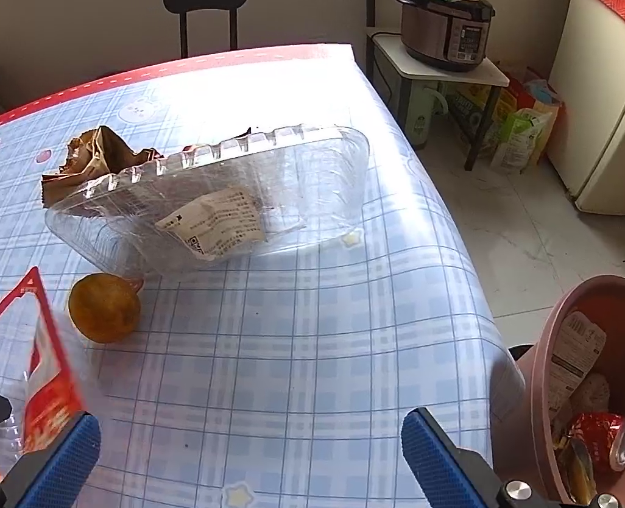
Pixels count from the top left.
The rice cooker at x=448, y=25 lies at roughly eight hundred sixty-five millimetres from the camera.
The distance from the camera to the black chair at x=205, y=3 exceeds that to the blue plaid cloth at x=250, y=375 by five hundred sixty millimetres.
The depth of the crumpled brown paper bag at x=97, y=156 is two hundred four millimetres.
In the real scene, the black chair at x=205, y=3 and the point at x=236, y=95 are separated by six hundred twenty-nine millimetres, point to point.
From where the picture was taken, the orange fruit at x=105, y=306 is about two hundred fifteen millimetres away.
